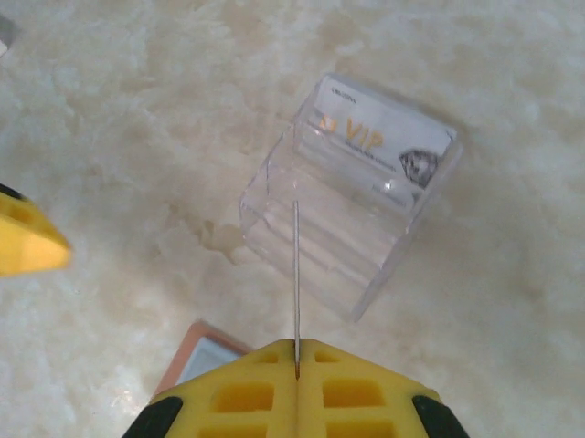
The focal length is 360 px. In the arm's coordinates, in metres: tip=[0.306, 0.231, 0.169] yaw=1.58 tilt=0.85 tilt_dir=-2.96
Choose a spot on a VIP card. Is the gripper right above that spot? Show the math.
VIP card: pixel (384, 141)
Spot straight below the gripper: (338, 362)
Gap right in the picture ≈ 0.039 m
Gap up in the picture ≈ 0.127 m
Picture right, in the arm's axes = (cos(yaw), sin(yaw)) = (cos(1.58), sin(1.58)) = (-0.009, 1.000)
Picture up, in the arm's axes = (-sin(yaw), cos(yaw)) = (-1.000, -0.009)
Move = gap right × picture right + gap up × picture up = 0.039 × (-0.009, 1.000) + 0.127 × (-1.000, -0.009) = (-0.127, 0.038) m
New position = tip + move = (0.306, 0.231) + (-0.127, 0.038) = (0.179, 0.269) m
Distance to move = √((-0.127)² + 0.038²) = 0.133 m
Lined up (within 0.02 m)? 0.133 ≥ 0.02, so no
